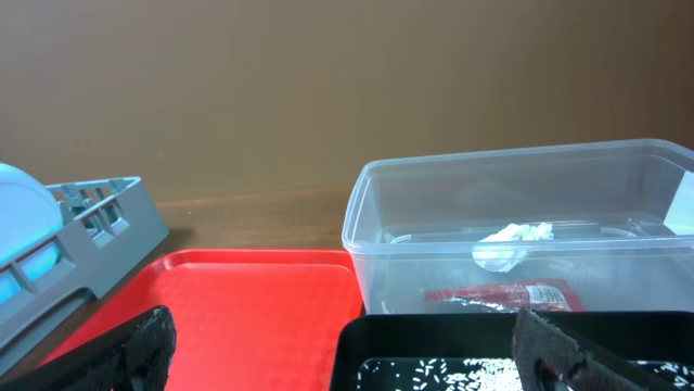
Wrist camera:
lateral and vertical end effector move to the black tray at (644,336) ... 22.1cm to the right; 13.0cm down
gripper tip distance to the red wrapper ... 22.9cm
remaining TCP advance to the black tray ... 12.0cm
